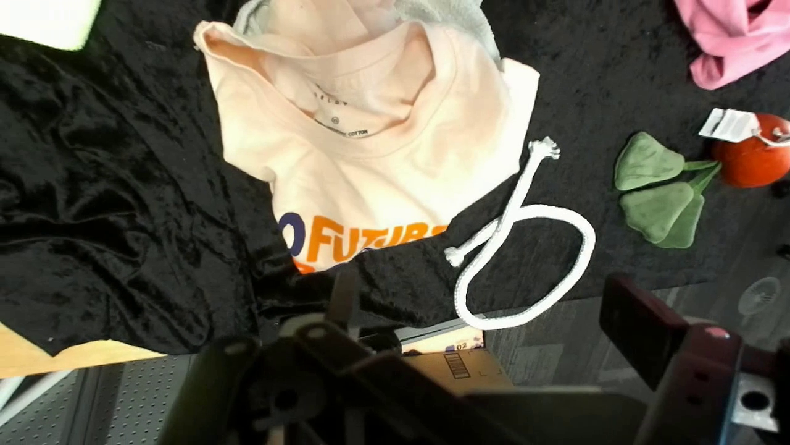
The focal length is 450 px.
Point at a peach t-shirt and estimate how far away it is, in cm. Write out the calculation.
Location: (370, 167)
Endpoints: (223, 155), (517, 63)
Size in the image = sqrt((517 - 223)^2 + (155 - 63)^2) = 308 px
Actual size: about 23.9 cm
Distance = focal length * actual size / size in the image = 450 * 23.9 / 308 = 34.9 cm
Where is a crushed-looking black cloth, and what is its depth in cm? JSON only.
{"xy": [136, 173], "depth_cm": 38.6}
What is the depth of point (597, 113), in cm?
47.8
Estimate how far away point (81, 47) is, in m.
0.341
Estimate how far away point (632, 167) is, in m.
0.504
